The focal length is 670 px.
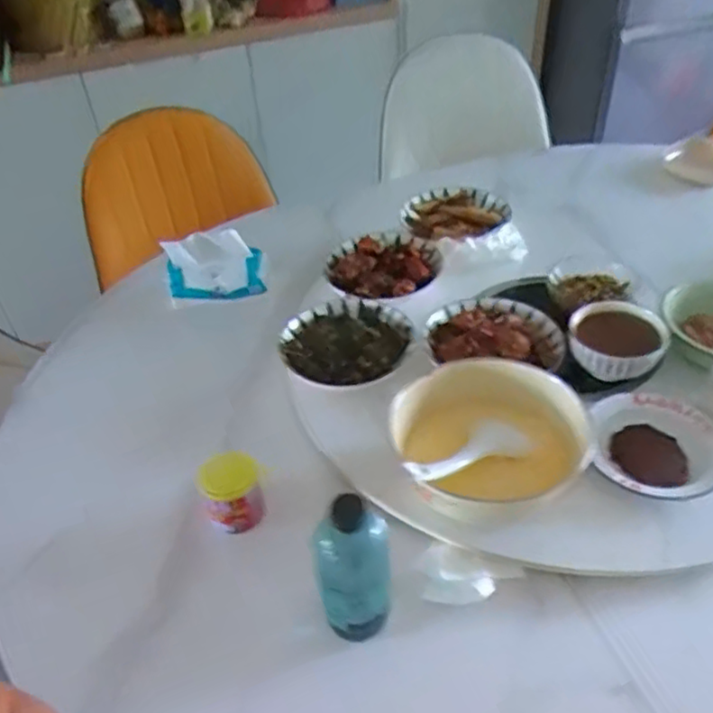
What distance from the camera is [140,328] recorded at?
47.57 inches

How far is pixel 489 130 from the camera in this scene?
1704mm

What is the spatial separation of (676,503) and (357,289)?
0.506m

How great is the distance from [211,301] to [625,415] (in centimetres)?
66.8

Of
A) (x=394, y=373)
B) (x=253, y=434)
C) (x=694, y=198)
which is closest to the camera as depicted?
(x=394, y=373)

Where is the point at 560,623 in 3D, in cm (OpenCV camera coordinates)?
(19.6, 25.7, 63.4)

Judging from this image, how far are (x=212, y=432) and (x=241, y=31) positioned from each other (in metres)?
1.327

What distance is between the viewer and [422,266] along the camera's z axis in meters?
1.000

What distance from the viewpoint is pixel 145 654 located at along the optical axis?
2.153ft

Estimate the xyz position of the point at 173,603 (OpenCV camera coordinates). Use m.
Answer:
(-0.196, 0.265, 0.698)

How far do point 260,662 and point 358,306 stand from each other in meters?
0.505

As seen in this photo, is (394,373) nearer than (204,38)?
Yes

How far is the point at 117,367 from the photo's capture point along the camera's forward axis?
1.211 metres

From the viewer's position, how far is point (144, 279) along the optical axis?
1.171 meters

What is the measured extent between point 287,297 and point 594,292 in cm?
48.8

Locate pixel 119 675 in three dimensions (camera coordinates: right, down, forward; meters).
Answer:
(-0.236, 0.318, 0.642)

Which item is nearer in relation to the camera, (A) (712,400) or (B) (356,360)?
(A) (712,400)

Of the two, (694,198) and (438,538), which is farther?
(694,198)

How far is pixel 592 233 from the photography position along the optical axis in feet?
3.605

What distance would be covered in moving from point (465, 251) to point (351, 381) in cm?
30.9

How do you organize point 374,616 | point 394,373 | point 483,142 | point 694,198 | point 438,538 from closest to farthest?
point 374,616 < point 438,538 < point 394,373 < point 694,198 < point 483,142

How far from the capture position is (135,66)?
6.097 ft

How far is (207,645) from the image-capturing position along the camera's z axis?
0.655m
